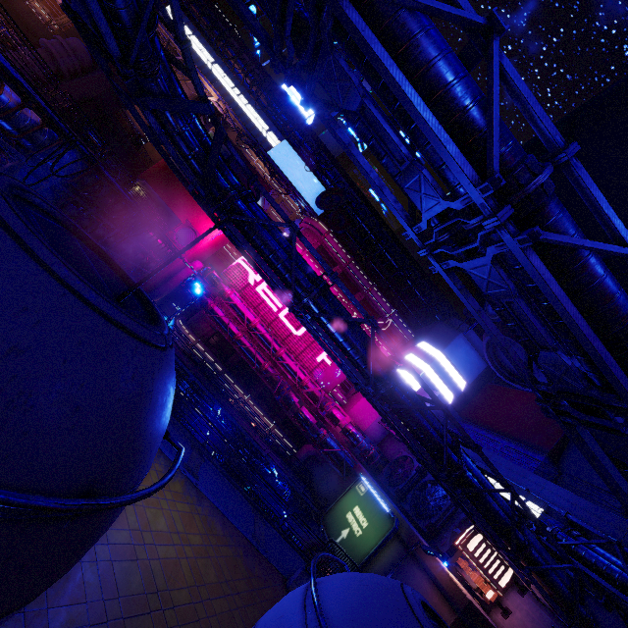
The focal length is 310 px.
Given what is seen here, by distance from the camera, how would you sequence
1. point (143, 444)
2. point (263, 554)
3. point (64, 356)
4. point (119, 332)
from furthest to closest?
point (263, 554) > point (143, 444) > point (119, 332) > point (64, 356)

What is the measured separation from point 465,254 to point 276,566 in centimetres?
1624

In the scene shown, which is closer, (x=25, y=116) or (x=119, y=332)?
(x=119, y=332)

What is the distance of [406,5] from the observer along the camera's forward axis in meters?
5.04

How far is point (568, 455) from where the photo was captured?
29750 millimetres

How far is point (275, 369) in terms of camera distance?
1559 inches

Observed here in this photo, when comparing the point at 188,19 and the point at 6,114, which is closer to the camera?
the point at 6,114

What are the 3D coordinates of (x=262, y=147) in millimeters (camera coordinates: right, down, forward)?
(-8244, -26617, 50250)

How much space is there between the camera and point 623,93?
122 ft

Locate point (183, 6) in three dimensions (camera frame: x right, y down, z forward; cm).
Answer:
(-2073, -4905, 5006)

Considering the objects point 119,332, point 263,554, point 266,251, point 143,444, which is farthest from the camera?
point 263,554

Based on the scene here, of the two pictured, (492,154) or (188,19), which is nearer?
(492,154)

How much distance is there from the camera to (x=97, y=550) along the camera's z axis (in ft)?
25.8

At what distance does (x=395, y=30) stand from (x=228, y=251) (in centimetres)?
6881

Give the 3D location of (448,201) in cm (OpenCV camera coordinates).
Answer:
(257, -214, 598)

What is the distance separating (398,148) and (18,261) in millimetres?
6280

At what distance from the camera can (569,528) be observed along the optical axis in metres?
17.7

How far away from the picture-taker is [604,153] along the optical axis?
40438mm

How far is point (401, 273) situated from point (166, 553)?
167 feet

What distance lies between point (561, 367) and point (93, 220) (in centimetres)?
3305

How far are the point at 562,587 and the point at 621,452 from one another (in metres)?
12.9

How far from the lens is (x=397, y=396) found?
1324cm

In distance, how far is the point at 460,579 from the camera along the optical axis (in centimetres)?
1691
